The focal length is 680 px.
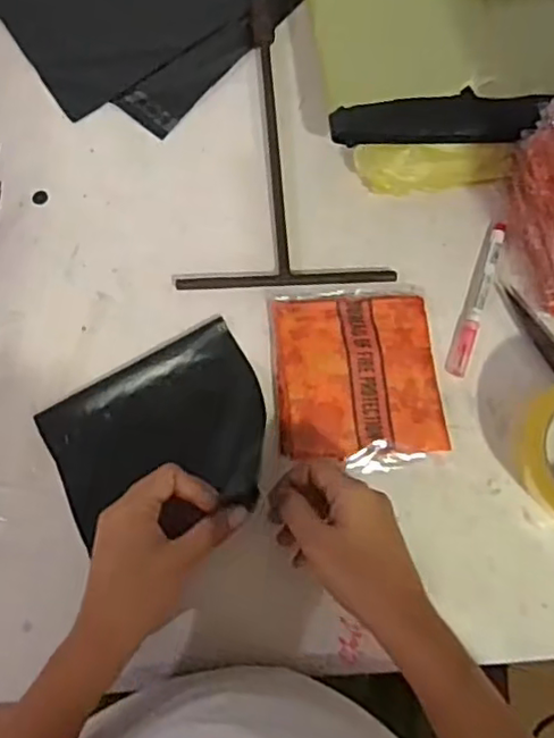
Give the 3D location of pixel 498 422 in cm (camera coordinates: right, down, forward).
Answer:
(17.0, 3.8, 56.5)

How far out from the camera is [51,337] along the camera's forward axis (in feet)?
1.787

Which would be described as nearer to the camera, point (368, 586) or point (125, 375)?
point (368, 586)

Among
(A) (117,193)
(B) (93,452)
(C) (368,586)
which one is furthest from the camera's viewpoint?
(A) (117,193)

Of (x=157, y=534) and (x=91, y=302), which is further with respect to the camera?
(x=91, y=302)

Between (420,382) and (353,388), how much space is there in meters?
0.052

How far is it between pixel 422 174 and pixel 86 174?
300 millimetres

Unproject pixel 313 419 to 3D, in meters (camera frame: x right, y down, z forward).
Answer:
(0.026, 0.036, 0.536)

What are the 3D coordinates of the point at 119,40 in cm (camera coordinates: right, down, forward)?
(-15.7, -33.0, 62.7)

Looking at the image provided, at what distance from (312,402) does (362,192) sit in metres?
0.195

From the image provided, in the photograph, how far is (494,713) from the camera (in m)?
0.393

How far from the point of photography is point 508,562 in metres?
0.537

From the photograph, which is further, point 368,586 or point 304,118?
point 304,118

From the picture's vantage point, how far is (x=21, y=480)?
0.521 meters

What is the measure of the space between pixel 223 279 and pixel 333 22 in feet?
0.828

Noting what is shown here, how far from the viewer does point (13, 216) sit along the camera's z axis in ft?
1.873

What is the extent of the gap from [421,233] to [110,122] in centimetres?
30.2

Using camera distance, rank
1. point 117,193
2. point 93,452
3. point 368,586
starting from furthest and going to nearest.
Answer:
point 117,193
point 93,452
point 368,586

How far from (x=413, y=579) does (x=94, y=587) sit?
0.625 ft

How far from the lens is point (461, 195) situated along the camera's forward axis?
0.604 metres

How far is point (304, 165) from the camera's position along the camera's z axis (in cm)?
59.7

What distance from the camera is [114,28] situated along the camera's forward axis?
0.630m

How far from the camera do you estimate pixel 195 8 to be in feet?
2.081
